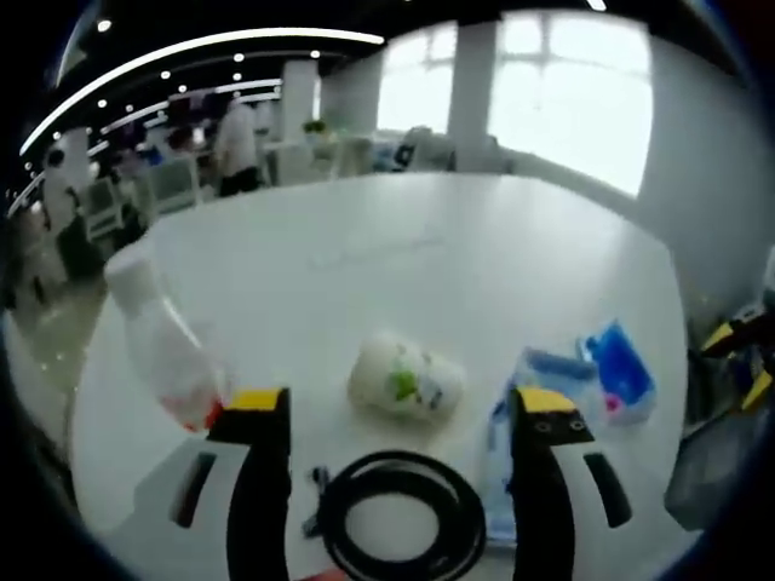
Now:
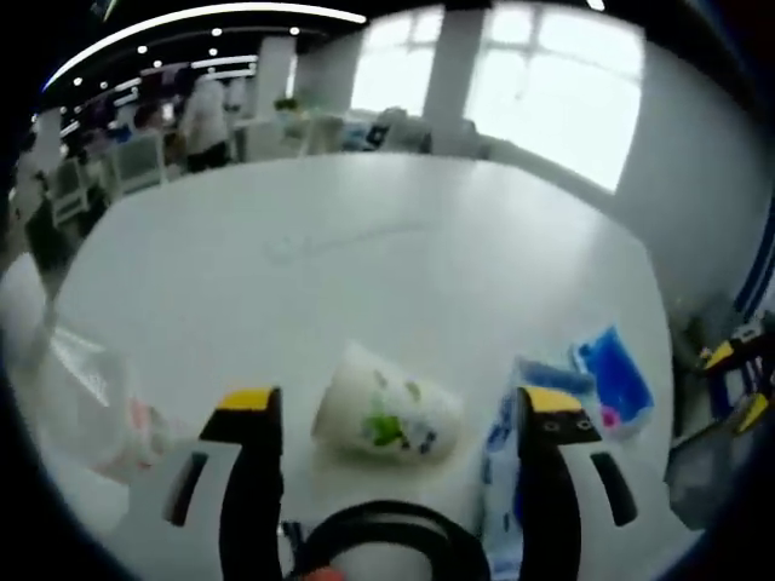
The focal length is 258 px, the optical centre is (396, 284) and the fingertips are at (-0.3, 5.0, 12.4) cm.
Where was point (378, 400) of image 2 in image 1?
[398, 361]
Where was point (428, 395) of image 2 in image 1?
[438, 362]
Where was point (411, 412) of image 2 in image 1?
[423, 372]
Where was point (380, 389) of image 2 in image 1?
[400, 355]
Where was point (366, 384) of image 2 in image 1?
[390, 351]
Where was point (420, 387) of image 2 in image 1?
[433, 357]
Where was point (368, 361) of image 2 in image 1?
[393, 337]
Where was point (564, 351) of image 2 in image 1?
[572, 342]
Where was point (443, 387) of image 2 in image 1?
[453, 362]
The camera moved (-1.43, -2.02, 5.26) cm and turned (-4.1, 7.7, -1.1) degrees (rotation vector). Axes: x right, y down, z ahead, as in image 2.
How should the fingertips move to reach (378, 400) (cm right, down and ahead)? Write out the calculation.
Same point in image 1: (398, 361)
Lens distortion: small
With the camera's turn undone = (398, 361) rotated by (4.1, -7.7, 1.1) degrees = (362, 341)
Shift in y = 341 - 400 = -59 px
Pixels from centre = 341 - 284 = 57 px
Depth = (focal length * move down - pixels from centre * move ahead) / shift = (258 * (-2.02) - 57 * 5.26) / (-59) = (-521.16 - 299.82) / (-59) = -820.98 / (-59) = 13.9 cm
Right of the camera: about -1.1 cm
Down from the camera: about 6.7 cm
Offset = (right, down, depth) - fingertips = (-1.1, 6.7, 13.9) - (-0.3, 5.0, 12.4) = (-0.8, 1.7, 1.5) cm
Between the fingers? maybe
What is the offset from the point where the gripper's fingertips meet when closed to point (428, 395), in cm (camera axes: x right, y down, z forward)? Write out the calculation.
Same point in image 1: (438, 362)
Lens distortion: too large to triangulate
Estimated depth: about 14.4 cm
Right of the camera: about 1.9 cm
Down from the camera: about 6.7 cm
Offset = (right, down, depth) - fingertips = (1.9, 6.7, 14.4) - (-0.3, 5.0, 12.4) = (2.2, 1.7, 2.0) cm
Between the fingers? no
